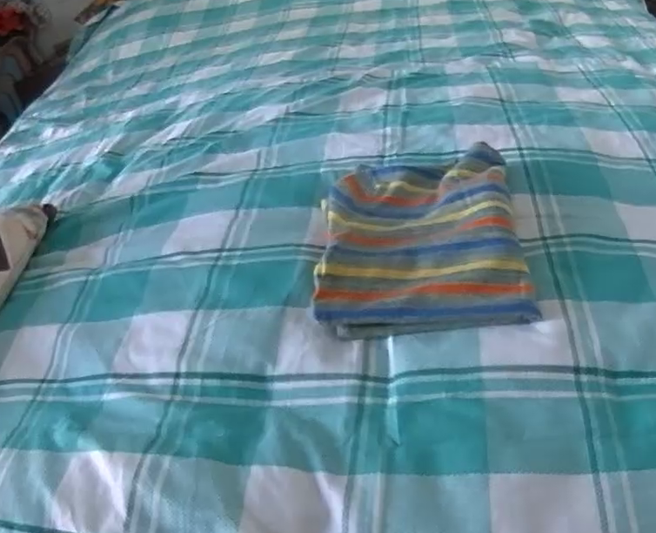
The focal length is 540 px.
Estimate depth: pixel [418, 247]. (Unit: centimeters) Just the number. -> 50.1
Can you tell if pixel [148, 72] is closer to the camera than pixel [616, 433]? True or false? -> False.
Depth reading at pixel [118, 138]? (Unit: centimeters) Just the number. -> 93.0
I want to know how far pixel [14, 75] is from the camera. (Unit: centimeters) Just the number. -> 187.6
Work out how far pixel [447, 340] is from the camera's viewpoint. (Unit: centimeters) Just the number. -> 43.2
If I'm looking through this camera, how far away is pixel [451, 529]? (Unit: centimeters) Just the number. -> 30.7
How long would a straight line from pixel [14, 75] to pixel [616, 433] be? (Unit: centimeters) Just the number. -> 236.5
